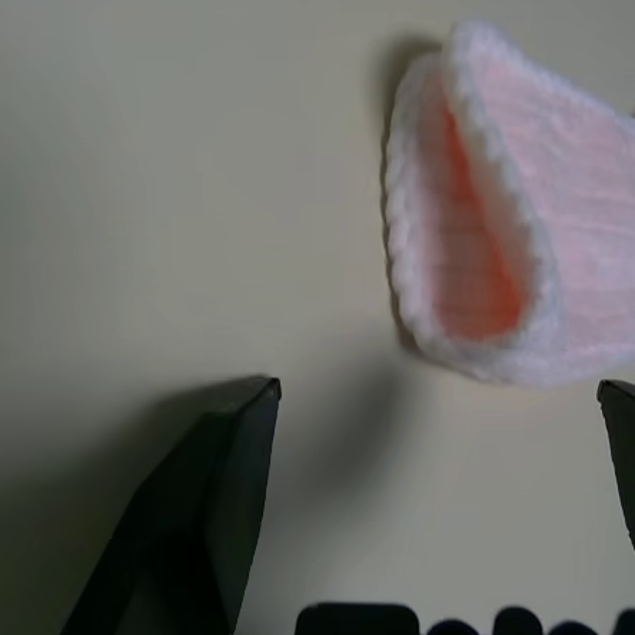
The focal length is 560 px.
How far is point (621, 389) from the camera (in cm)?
11.1
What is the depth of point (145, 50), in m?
0.122
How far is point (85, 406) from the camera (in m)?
0.103
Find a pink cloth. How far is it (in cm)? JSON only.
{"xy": [515, 276], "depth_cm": 15.1}
